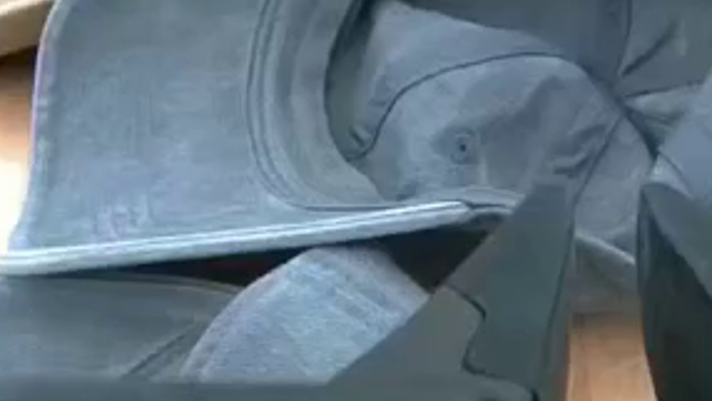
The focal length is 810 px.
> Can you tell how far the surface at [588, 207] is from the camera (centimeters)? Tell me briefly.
The camera is separated from the surface at [588, 207] by 24.9 cm.
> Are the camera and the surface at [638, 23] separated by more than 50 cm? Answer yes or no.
No.
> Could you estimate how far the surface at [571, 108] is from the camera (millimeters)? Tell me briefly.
The estimated depth of the surface at [571, 108] from the camera is 259 mm.
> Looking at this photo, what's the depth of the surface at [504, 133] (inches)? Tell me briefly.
The surface at [504, 133] lies at roughly 10.2 in from the camera.
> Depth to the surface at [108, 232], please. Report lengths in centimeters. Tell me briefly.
In this image, the depth of the surface at [108, 232] is roughly 26.7 cm.
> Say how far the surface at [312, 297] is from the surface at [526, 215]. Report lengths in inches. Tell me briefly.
Straight-line distance, the surface at [312, 297] to the surface at [526, 215]: 3.4 in.
